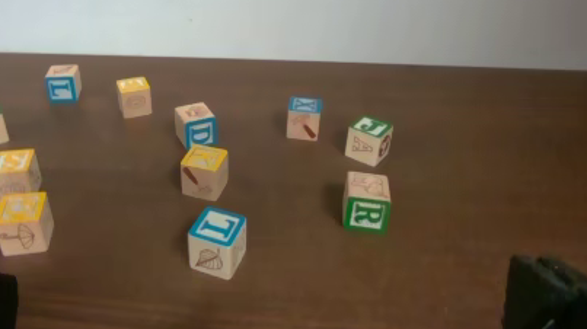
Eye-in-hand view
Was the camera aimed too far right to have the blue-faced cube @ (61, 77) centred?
yes
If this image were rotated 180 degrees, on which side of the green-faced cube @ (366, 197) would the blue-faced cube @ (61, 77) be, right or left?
right
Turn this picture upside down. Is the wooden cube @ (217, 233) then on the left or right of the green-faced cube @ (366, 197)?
right
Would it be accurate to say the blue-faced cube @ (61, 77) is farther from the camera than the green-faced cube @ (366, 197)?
yes
